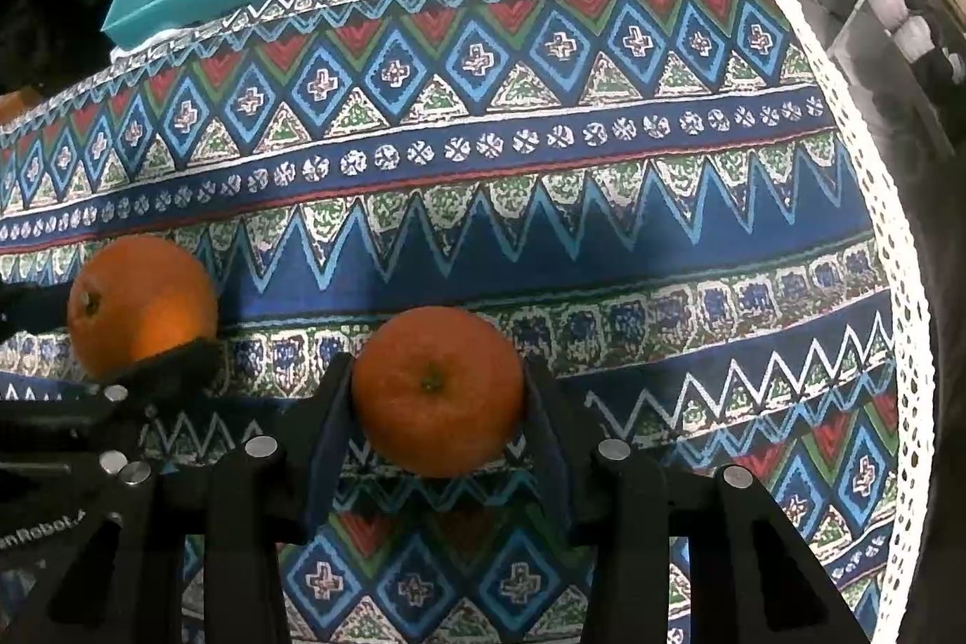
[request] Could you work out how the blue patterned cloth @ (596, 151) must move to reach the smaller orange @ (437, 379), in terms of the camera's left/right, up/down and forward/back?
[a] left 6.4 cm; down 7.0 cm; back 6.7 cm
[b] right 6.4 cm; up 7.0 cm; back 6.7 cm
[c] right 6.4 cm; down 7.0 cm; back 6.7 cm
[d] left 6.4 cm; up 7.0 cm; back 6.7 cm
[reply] [a] left 6.4 cm; down 7.0 cm; back 6.7 cm
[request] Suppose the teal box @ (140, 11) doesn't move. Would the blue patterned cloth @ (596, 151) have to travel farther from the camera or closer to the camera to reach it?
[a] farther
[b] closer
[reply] [a] farther
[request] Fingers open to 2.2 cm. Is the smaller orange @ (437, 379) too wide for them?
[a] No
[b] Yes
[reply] [b] Yes
